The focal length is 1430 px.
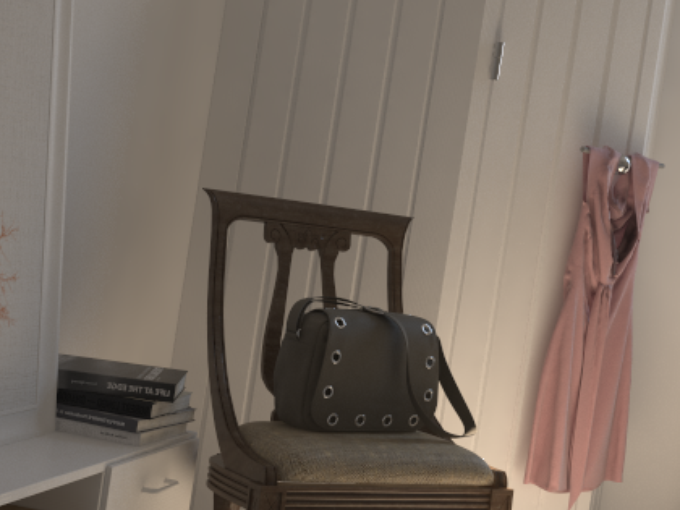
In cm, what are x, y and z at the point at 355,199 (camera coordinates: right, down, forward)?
(4, -13, 325)

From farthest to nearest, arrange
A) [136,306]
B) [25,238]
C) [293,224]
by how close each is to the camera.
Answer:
[136,306] → [293,224] → [25,238]

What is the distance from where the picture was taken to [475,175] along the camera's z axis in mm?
3210

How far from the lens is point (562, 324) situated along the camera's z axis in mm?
3284

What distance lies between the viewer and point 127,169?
300cm

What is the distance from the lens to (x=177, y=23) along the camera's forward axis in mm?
3118

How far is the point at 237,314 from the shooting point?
11.0ft

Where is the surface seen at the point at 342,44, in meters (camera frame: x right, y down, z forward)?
(0.01, -0.48, 3.26)

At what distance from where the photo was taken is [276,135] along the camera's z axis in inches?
130

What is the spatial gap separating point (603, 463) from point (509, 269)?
22.0 inches

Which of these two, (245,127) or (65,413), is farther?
(245,127)

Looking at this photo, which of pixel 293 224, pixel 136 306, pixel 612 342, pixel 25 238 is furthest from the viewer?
pixel 612 342

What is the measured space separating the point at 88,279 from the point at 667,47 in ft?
5.36

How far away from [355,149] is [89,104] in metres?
0.68

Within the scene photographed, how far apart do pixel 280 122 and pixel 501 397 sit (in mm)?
812

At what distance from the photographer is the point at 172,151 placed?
3.20 meters

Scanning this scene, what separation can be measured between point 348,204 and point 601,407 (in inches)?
31.0

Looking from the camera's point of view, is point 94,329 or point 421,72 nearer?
point 94,329

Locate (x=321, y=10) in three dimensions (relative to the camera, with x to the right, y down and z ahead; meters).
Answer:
(-0.04, -0.56, 3.28)

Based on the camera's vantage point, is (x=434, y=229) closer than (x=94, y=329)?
No

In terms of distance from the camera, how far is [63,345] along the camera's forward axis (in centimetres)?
287

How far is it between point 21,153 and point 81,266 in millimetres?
523

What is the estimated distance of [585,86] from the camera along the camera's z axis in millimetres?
3318
